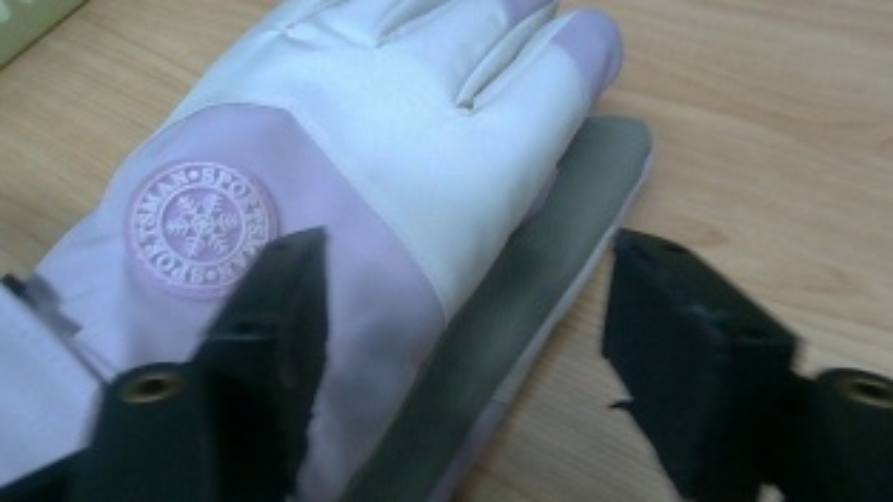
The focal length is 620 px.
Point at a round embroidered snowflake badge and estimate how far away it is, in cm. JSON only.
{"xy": [201, 223], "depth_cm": 12.7}
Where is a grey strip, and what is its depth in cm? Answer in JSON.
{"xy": [503, 337], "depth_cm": 15.4}
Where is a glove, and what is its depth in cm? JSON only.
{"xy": [375, 152], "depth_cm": 13.5}
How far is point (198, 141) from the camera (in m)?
0.14
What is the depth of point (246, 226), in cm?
12.9
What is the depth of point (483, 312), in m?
0.16
